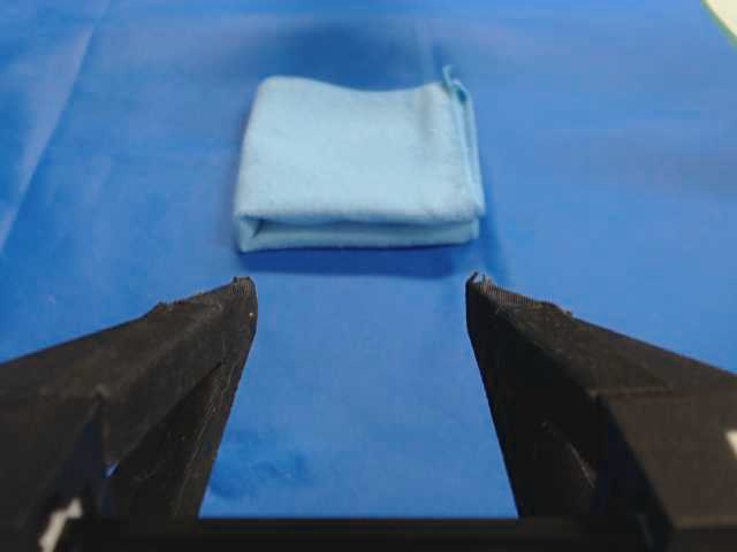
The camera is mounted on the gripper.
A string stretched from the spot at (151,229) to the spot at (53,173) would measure 9.3 centimeters.
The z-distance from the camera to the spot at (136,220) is 43.2 centimeters.
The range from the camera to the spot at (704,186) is 45.0 centimeters.
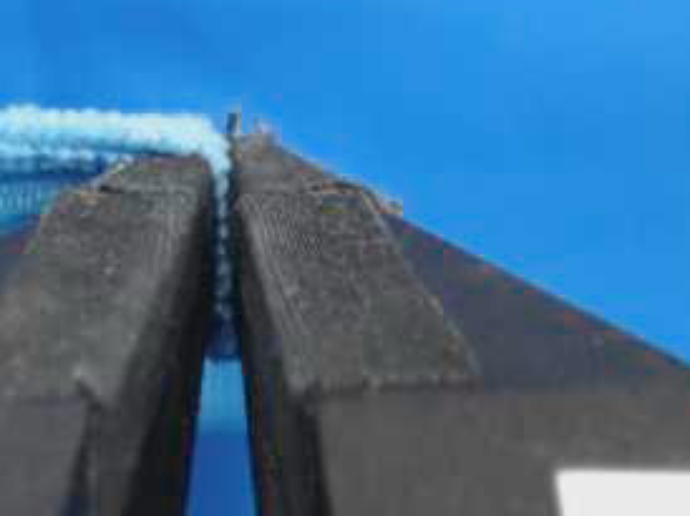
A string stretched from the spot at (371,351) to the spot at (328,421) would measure 1.2 centimeters.
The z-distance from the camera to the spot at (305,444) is 9.0 centimeters.
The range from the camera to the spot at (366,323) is 10.7 centimeters.
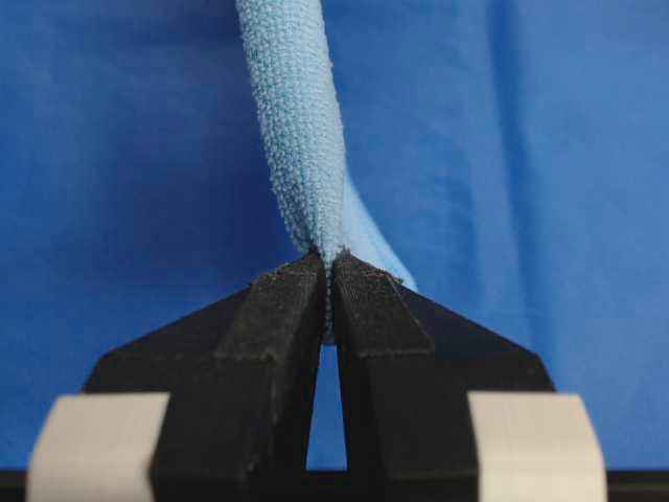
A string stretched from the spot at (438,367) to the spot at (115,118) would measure 25.0 centimeters.
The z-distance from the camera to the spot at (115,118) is 30.2 centimeters.
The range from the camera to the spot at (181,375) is 8.7 centimeters.
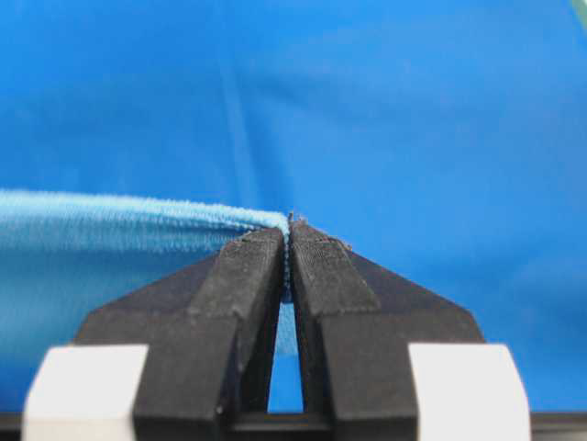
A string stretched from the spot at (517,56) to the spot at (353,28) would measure 10.5 centimeters.
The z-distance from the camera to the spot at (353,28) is 38.3 centimeters.
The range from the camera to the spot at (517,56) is 36.7 centimeters.
